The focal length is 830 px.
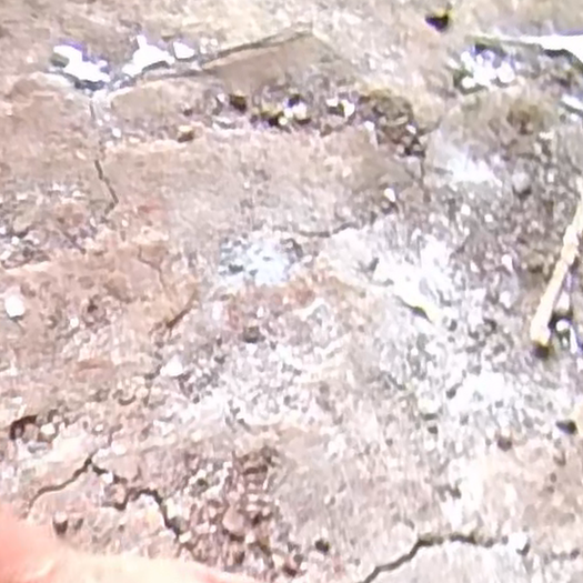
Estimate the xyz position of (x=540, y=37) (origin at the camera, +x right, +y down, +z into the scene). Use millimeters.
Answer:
(227, -232, 765)

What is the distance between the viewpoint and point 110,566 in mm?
390

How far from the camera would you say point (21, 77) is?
0.682m

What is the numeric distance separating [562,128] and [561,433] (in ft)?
0.925

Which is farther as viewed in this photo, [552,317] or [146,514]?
[552,317]

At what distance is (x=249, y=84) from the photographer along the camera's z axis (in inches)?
27.99

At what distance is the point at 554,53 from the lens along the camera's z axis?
29.96 inches

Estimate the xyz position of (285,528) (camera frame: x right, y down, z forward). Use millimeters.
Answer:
(-4, 150, 524)

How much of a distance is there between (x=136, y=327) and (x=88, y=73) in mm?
249

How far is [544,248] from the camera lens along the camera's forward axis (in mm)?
660

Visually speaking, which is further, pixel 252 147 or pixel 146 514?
pixel 252 147

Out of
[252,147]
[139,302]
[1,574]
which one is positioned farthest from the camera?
[252,147]

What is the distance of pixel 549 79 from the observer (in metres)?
0.746

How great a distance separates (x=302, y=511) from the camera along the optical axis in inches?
20.88

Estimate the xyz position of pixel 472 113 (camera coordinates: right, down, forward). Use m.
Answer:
(0.154, -0.151, 0.711)

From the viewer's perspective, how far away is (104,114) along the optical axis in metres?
0.673

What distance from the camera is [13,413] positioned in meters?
0.539

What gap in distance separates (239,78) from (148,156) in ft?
0.381

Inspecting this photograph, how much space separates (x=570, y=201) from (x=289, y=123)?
0.239 metres

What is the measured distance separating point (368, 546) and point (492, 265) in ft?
0.812

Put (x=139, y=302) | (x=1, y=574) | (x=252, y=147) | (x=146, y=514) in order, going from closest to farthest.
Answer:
1. (x=1, y=574)
2. (x=146, y=514)
3. (x=139, y=302)
4. (x=252, y=147)

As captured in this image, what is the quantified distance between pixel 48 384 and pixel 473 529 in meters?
0.296

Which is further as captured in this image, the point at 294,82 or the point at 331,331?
the point at 294,82
